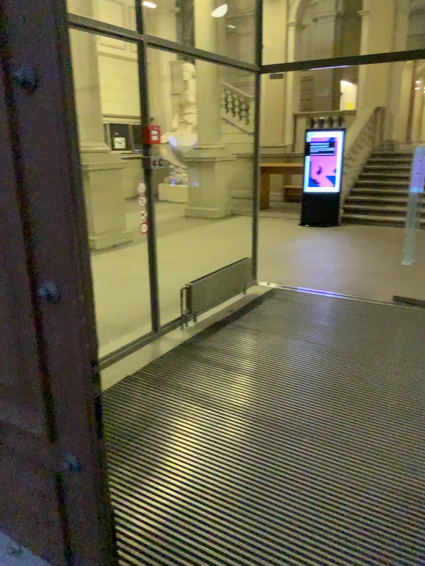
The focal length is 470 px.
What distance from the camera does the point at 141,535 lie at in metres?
1.99

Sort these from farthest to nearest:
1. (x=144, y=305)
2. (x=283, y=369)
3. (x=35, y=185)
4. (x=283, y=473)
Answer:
(x=144, y=305)
(x=283, y=369)
(x=283, y=473)
(x=35, y=185)

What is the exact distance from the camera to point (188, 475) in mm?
2338

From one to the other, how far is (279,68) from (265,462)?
153 inches

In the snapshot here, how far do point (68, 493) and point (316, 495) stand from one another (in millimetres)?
1245

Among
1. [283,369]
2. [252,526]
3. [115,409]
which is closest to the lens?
[252,526]

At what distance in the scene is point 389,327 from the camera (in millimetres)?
4148

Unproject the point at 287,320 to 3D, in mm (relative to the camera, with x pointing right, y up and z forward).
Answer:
(702, -404, 4336)

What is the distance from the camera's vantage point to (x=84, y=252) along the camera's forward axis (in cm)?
118

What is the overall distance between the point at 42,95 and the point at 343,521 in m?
2.01

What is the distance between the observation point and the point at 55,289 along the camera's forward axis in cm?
123

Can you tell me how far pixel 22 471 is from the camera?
1563mm

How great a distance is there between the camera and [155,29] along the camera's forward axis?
366 centimetres

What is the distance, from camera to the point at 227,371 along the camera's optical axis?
3.42m

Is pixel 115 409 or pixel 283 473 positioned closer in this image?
pixel 283 473

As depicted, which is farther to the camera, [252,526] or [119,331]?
[119,331]

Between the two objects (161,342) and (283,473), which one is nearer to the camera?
(283,473)

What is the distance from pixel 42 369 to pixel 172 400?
5.77 feet

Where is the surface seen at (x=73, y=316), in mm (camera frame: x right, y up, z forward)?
(-361, -103, 1225)

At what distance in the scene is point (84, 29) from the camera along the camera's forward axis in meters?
3.02

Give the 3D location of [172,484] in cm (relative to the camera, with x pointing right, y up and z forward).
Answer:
(-19, -100, 228)

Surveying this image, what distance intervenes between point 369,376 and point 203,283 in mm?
1811

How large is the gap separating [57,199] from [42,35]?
36 centimetres
